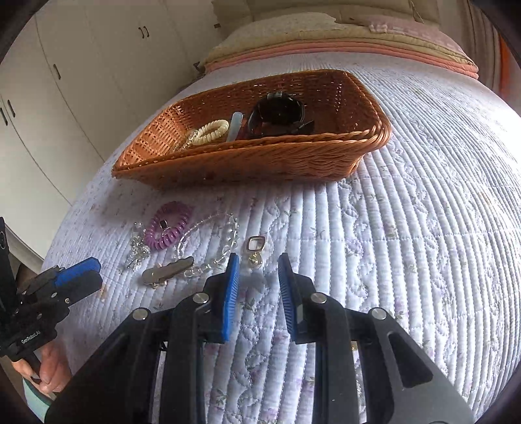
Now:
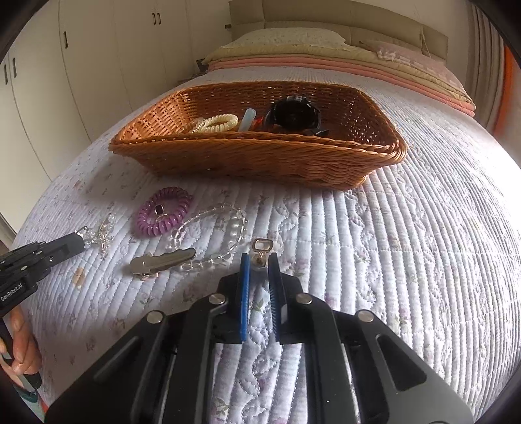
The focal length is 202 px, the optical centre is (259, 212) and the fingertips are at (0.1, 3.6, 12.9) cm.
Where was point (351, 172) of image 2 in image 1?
[336, 163]
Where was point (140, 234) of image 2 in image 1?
[150, 249]
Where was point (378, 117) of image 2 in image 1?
[363, 98]
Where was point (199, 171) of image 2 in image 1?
[197, 181]
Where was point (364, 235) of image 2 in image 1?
[357, 226]
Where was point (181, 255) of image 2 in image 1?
[183, 264]
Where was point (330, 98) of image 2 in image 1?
[317, 85]
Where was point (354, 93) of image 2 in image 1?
[340, 75]
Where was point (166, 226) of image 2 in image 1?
[169, 239]
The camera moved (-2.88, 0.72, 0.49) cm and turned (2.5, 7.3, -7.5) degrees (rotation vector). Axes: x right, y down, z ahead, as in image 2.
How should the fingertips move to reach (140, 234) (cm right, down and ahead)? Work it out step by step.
Match in image 1: (150, 249)
Lens distortion: large, but it mostly cancels out here
With the camera's turn undone = (150, 249) rotated by (-2.5, -7.3, 7.5) degrees = (108, 244)
Disparity in x = 108 - 140 = -32 px
Pixels from centre = 108 - 259 = -151 px
Depth = (focal length × move right - pixels from centre × move ahead) / disparity = (202 × (-2.88) - (-151) × 0.49) / (-32) = (-581.76 - (-73.99)) / (-32) = -507.77 / (-32) = 15.9 cm
Right of the camera ≈ -10.8 cm
Down from the camera ≈ 2.1 cm
Offset = (right, down, depth) - fingertips = (-10.8, 2.1, 15.9) - (0.1, 3.6, 12.9) = (-10.9, -1.5, 3.0) cm
If I closed now, would that point be between the fingertips? no
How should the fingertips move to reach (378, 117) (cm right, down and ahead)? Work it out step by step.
Match in image 1: (363, 98)
Lens distortion: too large to triangulate
Estimated depth ≈ 15.3 cm
Right of the camera ≈ 11.5 cm
Down from the camera ≈ -9.1 cm
Offset = (right, down, depth) - fingertips = (11.5, -9.1, 15.3) - (0.1, 3.6, 12.9) = (11.4, -12.7, 2.4) cm
If I closed now, would that point be between the fingertips? no
